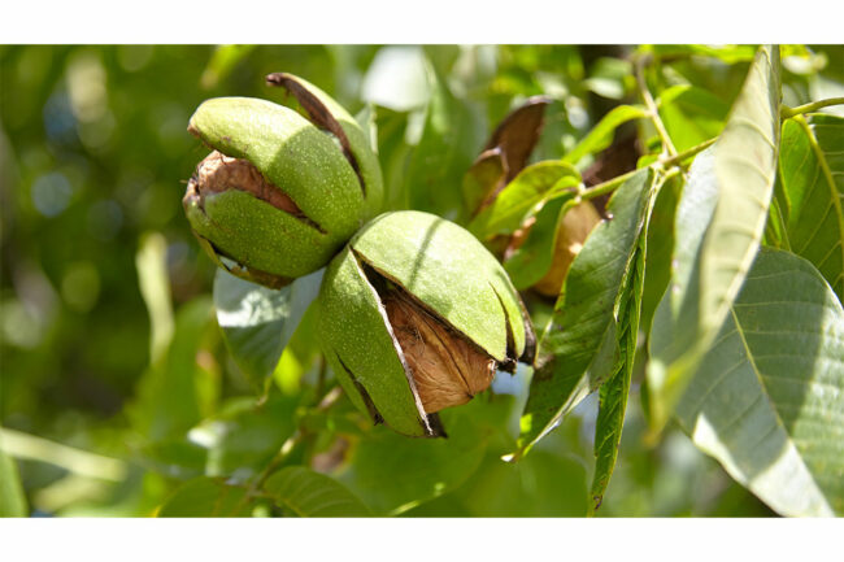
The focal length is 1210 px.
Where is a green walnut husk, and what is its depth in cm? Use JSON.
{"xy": [420, 319], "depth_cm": 27.2}
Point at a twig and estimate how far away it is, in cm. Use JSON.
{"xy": [652, 108], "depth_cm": 32.6}
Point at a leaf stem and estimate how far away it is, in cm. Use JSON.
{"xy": [658, 162], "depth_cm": 28.3}
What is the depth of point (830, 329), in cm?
25.2
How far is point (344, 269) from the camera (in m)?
0.28
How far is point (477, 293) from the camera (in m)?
0.27
